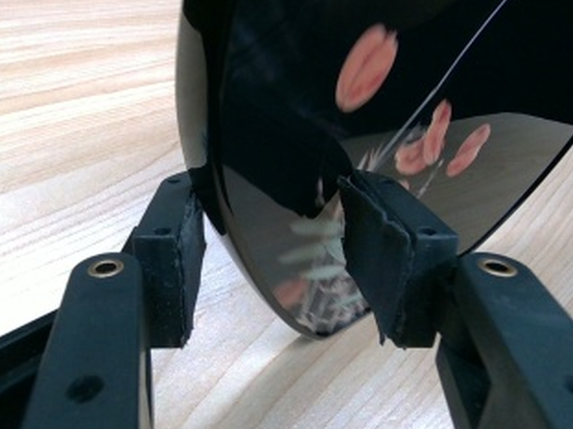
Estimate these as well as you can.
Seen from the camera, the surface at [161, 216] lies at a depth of 8.2 centimetres.
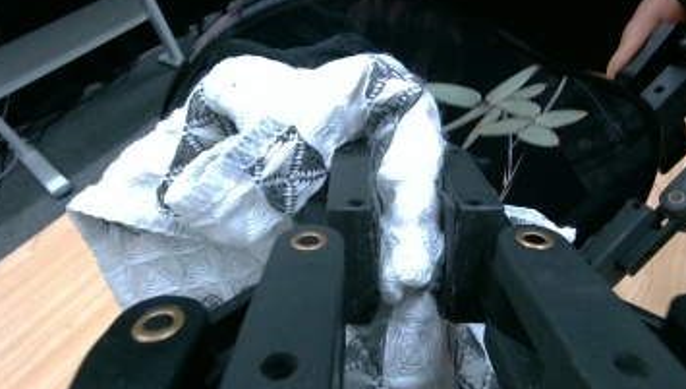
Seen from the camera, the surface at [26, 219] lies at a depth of 149.3 centimetres.
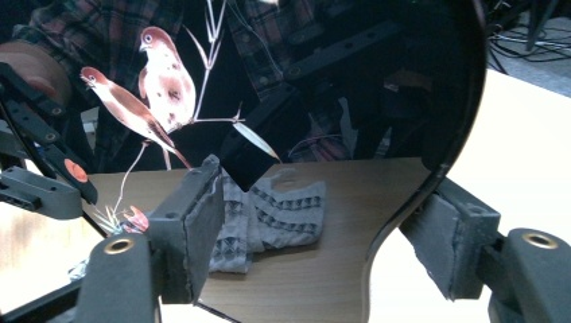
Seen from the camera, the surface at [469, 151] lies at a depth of 26.9 centimetres.
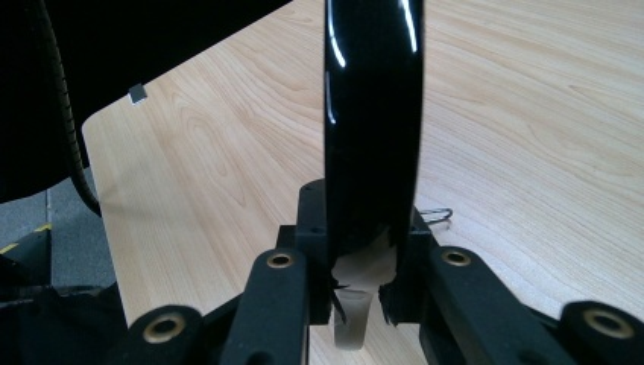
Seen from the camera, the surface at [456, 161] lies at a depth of 27.1 centimetres.
